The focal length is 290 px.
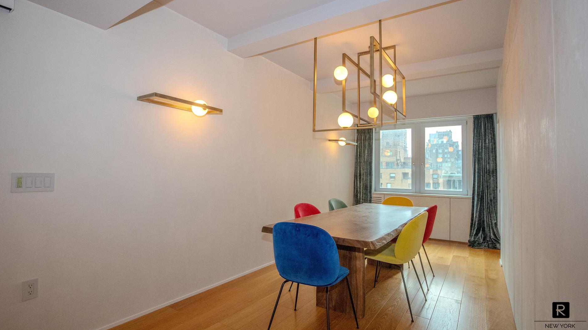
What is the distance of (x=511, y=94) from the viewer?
8.25ft

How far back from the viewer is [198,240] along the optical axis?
303cm

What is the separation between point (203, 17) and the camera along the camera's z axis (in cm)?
290

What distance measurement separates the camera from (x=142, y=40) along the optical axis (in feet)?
8.39

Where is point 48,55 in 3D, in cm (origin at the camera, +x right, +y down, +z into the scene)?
(-169, -75, 202)

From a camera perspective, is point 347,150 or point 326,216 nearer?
point 326,216

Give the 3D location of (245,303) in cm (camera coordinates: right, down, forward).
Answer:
(-46, 130, 277)

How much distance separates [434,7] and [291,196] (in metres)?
2.92

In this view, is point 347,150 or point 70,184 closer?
point 70,184

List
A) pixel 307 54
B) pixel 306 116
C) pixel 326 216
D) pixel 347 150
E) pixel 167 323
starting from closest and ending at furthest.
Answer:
pixel 167 323
pixel 326 216
pixel 307 54
pixel 306 116
pixel 347 150

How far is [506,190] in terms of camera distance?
3009mm

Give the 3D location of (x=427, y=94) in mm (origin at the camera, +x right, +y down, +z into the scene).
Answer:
(2560, -1352, 5645)

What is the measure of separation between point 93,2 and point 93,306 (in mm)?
2159

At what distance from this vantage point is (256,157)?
149 inches

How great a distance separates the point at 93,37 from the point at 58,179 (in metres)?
1.09

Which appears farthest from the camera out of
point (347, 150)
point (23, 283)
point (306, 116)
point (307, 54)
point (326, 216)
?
point (347, 150)

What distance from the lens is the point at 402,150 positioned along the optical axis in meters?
6.18

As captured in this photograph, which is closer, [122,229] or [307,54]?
[122,229]

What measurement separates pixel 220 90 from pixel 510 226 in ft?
10.5

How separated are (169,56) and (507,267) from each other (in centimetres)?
399

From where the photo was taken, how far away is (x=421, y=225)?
2.52m

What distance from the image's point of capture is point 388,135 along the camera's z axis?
249 inches

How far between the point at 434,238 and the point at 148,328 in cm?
501
